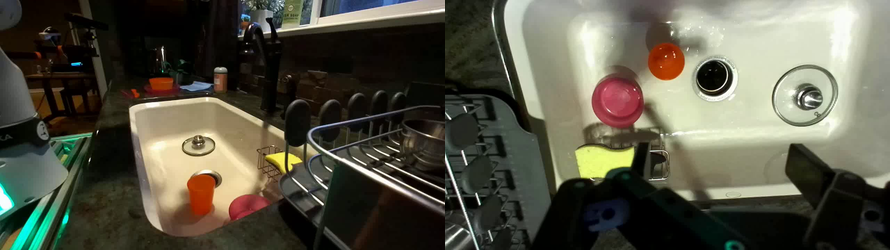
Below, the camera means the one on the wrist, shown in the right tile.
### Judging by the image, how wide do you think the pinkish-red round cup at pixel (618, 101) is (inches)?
about 4.8 inches

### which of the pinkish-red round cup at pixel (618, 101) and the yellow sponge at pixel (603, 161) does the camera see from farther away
the pinkish-red round cup

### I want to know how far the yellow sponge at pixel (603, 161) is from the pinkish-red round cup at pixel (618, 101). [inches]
about 7.3 inches

